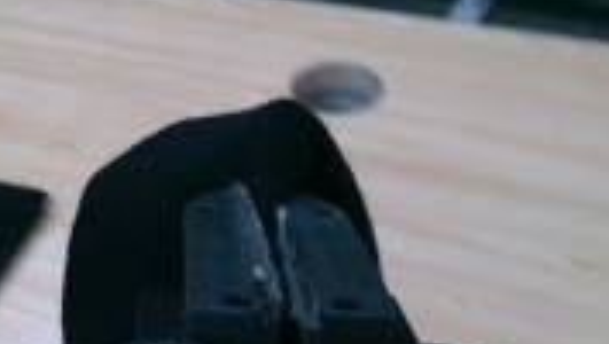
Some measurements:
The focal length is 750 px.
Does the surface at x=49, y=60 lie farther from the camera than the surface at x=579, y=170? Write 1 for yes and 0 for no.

1

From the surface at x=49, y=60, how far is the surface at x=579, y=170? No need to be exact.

around 0.30 meters

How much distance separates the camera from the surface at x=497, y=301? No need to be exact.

around 0.30 meters

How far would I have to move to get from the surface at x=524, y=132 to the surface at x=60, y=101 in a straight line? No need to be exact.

around 0.25 meters

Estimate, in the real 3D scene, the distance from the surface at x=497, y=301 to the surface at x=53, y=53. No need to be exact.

around 0.30 meters

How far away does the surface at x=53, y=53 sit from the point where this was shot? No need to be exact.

around 0.45 meters

